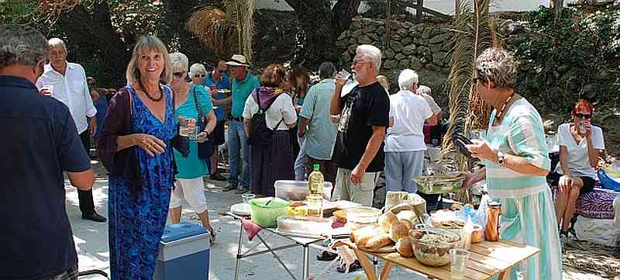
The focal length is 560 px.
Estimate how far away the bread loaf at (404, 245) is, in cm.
233.8
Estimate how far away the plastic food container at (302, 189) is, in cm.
317.4
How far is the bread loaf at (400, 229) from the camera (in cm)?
240.4
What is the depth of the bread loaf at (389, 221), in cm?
249.8
